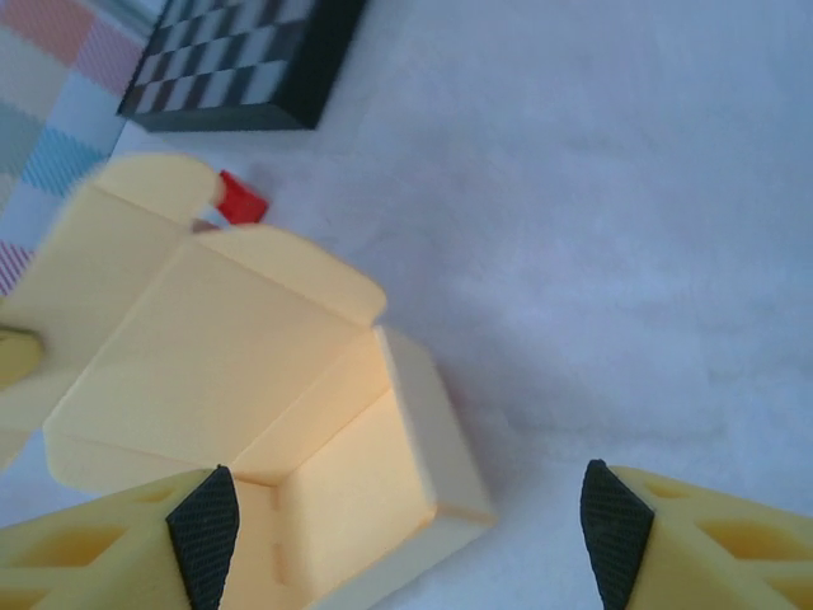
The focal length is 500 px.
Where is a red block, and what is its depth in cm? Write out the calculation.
Location: (239, 198)
Opposite edges: (224, 218), (248, 186)
Span in the image = sqrt((248 - 224)^2 + (218 - 186)^2) = 40 px
Actual span: about 3.5 cm
Depth = focal length * actual span / span in the image = 500 * 3.5 / 40 = 43.8 cm
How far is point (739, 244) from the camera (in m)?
0.214
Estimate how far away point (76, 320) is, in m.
0.207
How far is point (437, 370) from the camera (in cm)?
28.4
